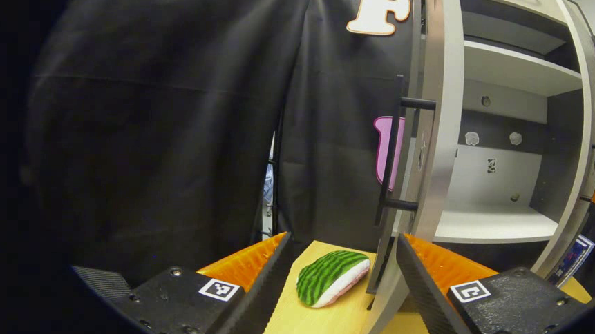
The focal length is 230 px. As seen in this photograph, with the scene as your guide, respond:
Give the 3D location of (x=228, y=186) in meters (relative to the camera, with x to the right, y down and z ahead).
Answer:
(-0.197, 0.066, 0.606)

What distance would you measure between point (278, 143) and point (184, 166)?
0.39 meters

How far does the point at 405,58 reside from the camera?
578mm

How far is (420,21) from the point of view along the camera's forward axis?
0.31 metres

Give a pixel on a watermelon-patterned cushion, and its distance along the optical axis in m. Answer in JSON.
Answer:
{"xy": [330, 277], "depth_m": 0.490}

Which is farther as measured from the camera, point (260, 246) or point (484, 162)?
point (484, 162)

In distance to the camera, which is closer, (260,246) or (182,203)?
(260,246)

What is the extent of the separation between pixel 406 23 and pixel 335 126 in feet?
1.65

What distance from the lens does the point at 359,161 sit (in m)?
0.72

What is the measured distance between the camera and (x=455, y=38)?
0.314ft

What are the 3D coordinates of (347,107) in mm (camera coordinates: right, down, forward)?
(165, -227, 699)

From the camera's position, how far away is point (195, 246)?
512 millimetres

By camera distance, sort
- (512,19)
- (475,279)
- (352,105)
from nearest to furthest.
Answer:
(475,279) < (512,19) < (352,105)

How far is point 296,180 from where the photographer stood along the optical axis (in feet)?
2.60

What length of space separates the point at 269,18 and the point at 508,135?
864 mm

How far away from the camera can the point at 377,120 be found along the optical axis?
663mm

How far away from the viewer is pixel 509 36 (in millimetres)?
297

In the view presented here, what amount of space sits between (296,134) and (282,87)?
0.612 feet
